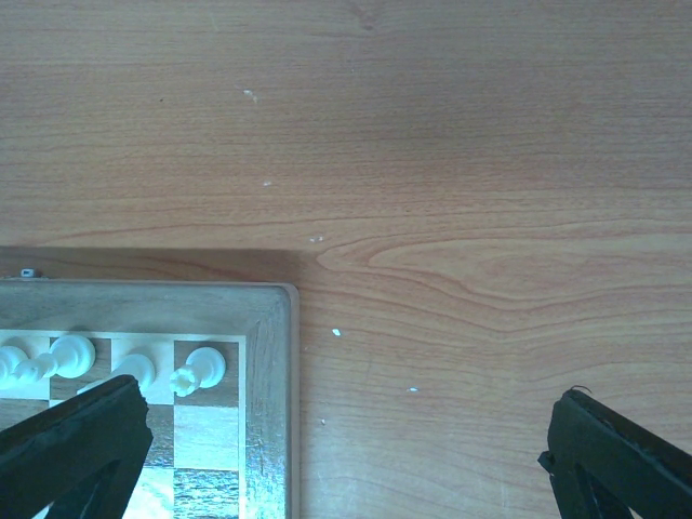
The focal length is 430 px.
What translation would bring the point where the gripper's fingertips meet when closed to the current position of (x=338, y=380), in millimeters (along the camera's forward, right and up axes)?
(118, -5, -27)

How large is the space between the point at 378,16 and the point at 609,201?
14.5cm

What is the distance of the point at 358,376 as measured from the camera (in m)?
0.213

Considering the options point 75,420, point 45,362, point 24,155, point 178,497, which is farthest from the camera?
point 24,155

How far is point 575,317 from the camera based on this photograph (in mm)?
205

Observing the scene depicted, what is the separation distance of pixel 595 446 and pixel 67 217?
249mm

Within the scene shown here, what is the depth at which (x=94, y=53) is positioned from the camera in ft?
0.722

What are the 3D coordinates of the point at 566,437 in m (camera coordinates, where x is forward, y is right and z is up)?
(0.085, 0.044, -0.036)

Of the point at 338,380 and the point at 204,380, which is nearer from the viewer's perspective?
the point at 204,380

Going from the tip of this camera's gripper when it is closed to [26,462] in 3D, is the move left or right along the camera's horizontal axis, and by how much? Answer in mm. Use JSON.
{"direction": "left", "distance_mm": 47}

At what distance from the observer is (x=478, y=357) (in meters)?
0.209

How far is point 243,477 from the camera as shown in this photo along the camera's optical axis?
192 mm

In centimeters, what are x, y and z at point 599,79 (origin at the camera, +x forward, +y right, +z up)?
(20.3, 12.3, 8.7)

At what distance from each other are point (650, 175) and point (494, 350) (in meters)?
0.113

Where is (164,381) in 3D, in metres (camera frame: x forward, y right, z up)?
(0.194, -0.084, -0.056)

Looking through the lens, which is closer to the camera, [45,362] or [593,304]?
[45,362]

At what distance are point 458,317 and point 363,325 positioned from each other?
47 millimetres

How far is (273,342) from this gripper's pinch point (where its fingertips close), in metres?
0.101

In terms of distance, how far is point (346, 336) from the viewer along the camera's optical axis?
0.213m

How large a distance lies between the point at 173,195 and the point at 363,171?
3.89 inches

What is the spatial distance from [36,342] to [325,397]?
0.462 feet

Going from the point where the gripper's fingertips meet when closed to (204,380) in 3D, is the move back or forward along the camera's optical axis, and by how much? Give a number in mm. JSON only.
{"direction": "forward", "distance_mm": 88}

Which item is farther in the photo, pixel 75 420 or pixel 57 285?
pixel 57 285

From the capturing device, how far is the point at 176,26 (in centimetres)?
21.7

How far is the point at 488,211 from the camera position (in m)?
0.207

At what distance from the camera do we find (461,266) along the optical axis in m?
0.209

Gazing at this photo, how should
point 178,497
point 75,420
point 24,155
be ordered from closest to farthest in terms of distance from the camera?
point 75,420 → point 178,497 → point 24,155
